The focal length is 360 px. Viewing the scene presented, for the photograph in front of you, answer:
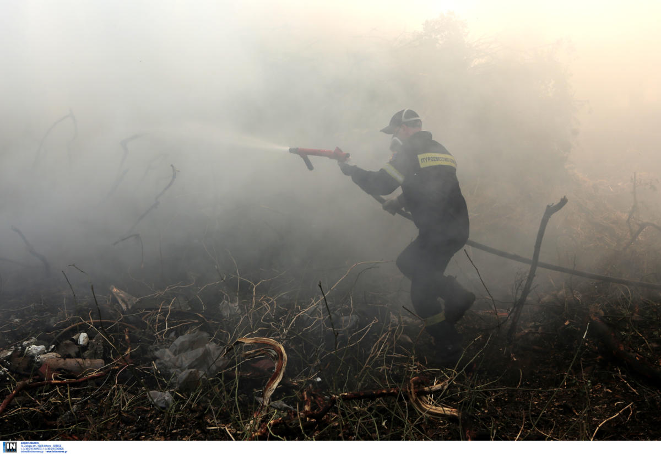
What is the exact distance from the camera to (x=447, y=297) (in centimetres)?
295

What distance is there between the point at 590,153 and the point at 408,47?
450cm

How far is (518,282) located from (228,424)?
3.44 meters

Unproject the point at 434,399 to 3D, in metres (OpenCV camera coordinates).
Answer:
(0.66, 1.10, 2.29)

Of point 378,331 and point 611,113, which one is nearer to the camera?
point 378,331

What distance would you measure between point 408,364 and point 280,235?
6.52 feet

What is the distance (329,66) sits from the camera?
4.93 metres

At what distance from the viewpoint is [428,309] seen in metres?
2.96

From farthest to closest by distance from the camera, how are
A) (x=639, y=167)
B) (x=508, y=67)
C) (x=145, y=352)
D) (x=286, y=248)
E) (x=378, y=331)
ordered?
1. (x=639, y=167)
2. (x=508, y=67)
3. (x=286, y=248)
4. (x=378, y=331)
5. (x=145, y=352)

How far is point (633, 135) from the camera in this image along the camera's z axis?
25.5ft

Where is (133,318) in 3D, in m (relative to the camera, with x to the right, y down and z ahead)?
(-1.62, 0.75, 2.95)

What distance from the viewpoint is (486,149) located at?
4.79 metres

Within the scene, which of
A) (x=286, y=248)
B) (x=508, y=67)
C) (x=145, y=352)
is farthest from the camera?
(x=508, y=67)

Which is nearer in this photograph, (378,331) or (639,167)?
(378,331)

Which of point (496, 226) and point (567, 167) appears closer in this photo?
point (496, 226)

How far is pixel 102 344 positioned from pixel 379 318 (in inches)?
87.7

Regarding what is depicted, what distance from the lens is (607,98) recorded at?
27.7 ft

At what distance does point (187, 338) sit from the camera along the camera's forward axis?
2617 mm

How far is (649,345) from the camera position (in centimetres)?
269

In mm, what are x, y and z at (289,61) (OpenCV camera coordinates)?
(-567, -2288, 4984)

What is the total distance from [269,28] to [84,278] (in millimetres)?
4205

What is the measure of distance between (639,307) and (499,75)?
3.44m

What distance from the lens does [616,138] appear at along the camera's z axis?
24.9 ft
